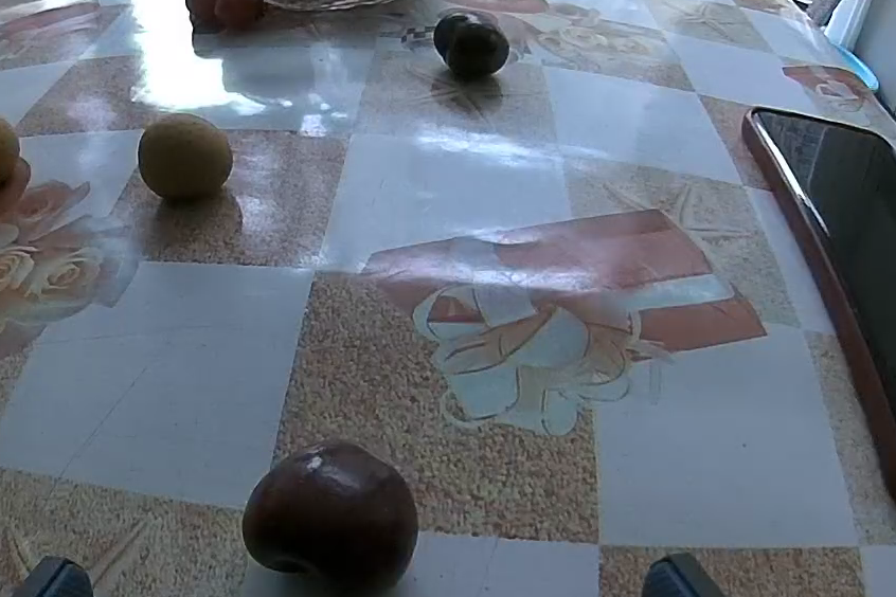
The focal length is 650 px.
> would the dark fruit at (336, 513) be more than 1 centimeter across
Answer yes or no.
Yes
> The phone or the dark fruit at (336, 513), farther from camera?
The phone
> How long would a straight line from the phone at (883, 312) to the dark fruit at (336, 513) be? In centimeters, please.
16.1 centimeters
